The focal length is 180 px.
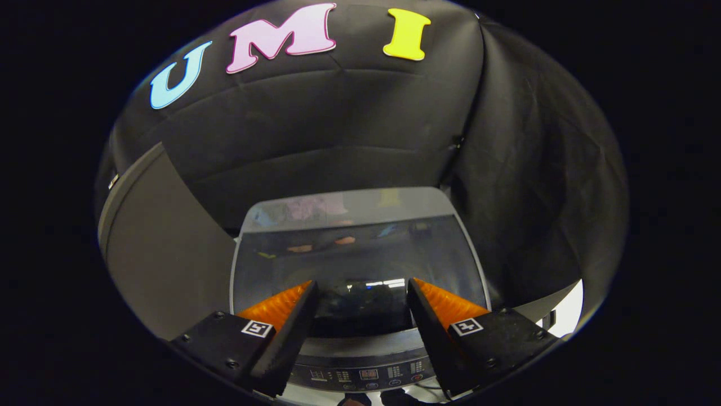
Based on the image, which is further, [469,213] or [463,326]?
[469,213]

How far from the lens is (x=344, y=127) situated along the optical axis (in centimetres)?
51.1

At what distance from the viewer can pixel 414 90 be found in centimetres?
43.2

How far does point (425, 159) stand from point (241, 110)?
27.09 inches

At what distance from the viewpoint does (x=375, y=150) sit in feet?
2.004

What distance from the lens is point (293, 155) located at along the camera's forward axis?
0.552 metres

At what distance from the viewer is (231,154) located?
46.7 cm

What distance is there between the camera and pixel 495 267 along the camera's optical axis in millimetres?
684

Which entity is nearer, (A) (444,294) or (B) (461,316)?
(B) (461,316)

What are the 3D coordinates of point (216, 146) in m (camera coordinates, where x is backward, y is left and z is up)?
(-0.419, 0.483, 0.238)

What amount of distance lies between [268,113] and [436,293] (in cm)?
58.5

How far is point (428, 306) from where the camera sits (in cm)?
10.1

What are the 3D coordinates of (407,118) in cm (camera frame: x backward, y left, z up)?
(-51.9, -13.9, 34.4)

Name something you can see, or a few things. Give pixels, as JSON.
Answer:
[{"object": "large grey flat panel", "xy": [164, 248]}, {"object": "grey band", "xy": [349, 208]}, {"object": "control panel", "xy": [366, 373]}]

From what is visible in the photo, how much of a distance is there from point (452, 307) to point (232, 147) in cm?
67.3

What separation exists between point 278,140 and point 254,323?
571mm

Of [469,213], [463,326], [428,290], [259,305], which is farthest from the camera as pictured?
[469,213]

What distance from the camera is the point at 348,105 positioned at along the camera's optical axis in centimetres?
45.2
